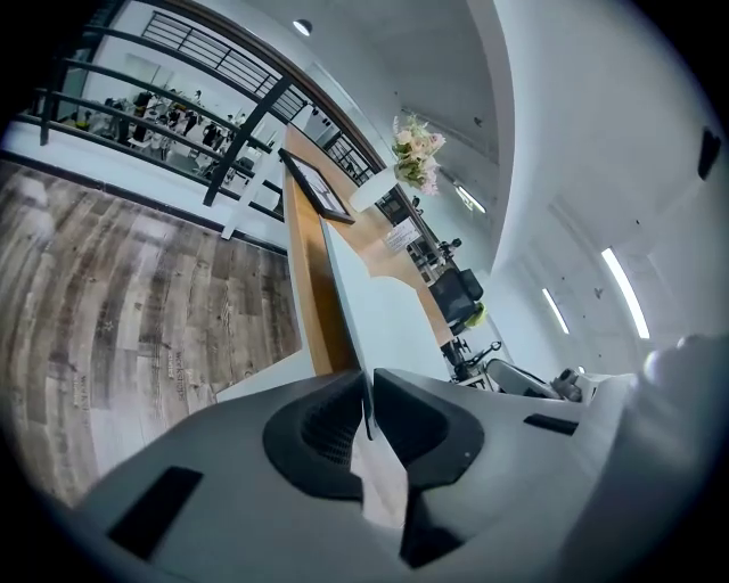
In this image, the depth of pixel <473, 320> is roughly 233 centimeters.
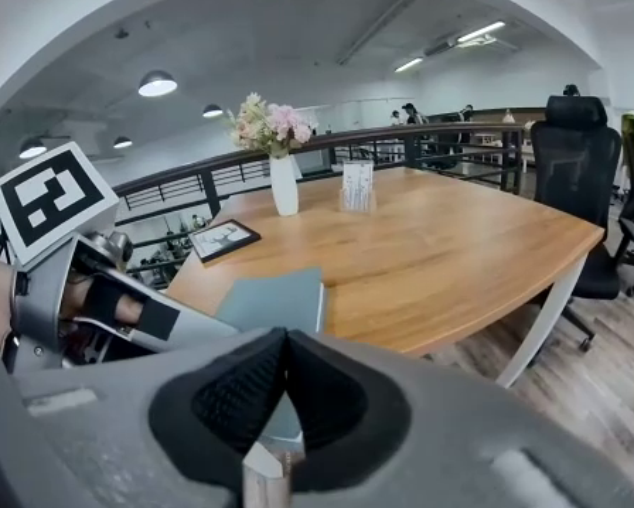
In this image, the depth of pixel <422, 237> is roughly 44 centimeters.
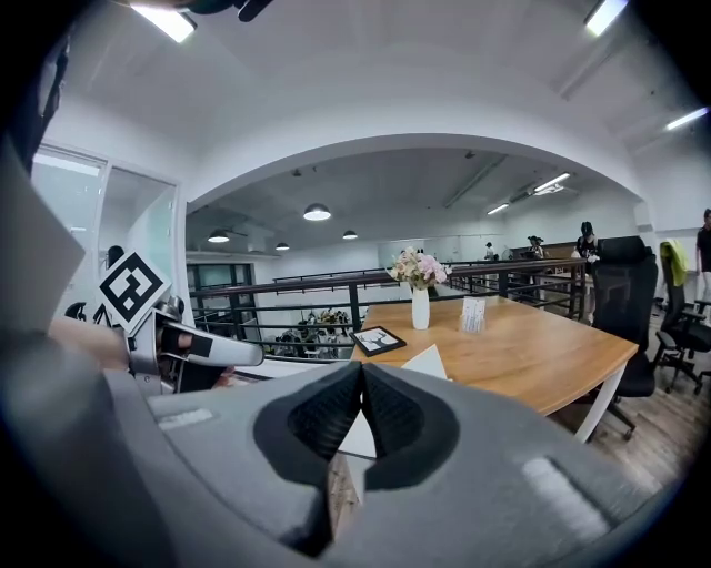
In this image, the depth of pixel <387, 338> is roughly 63 centimeters.
